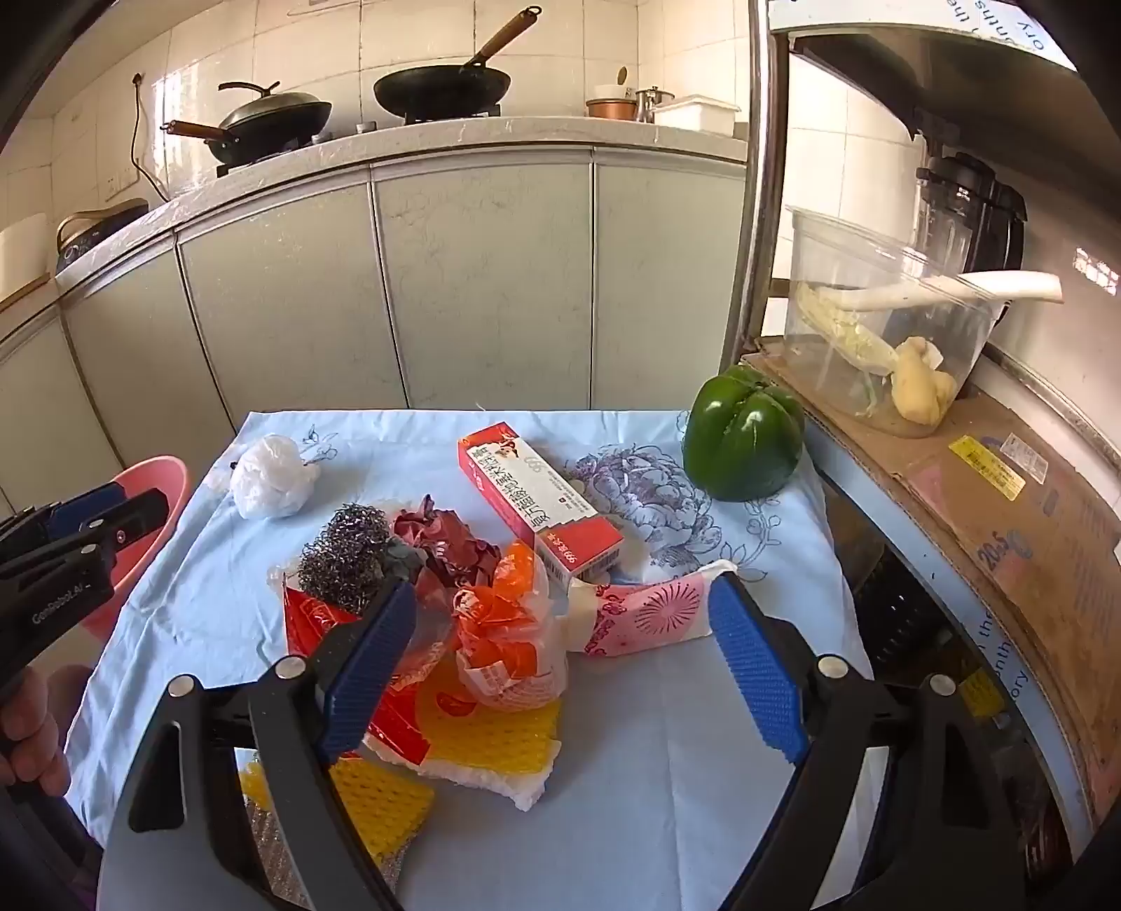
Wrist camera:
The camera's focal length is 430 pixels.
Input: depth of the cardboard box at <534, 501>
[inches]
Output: That's 10.4 inches.
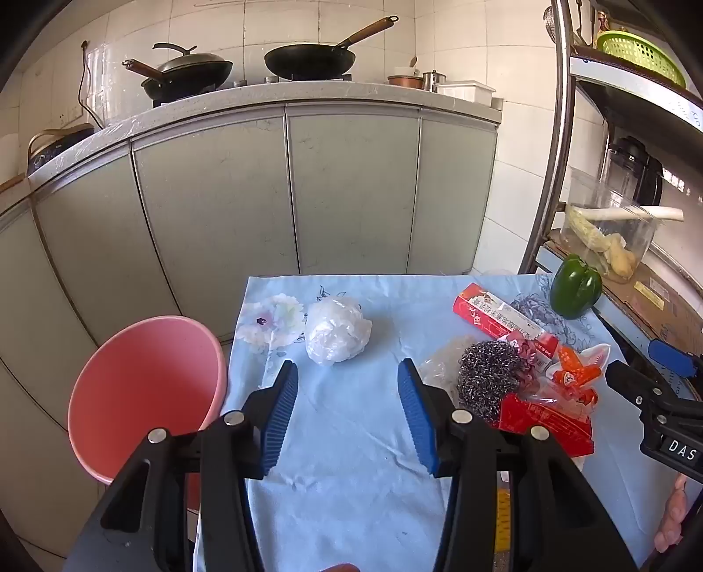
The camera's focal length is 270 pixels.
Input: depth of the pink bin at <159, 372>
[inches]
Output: That's 12.4 inches.
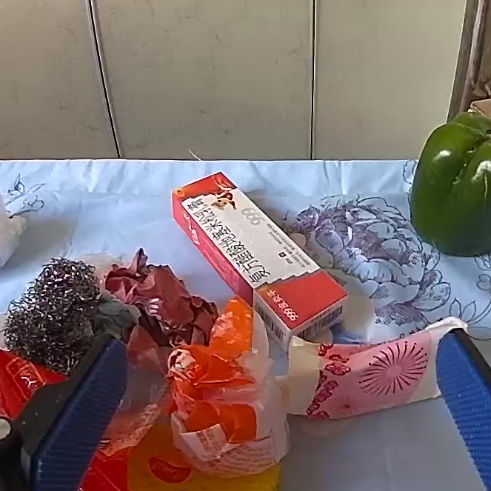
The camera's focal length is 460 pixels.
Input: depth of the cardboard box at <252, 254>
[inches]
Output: That's 10.5 inches.
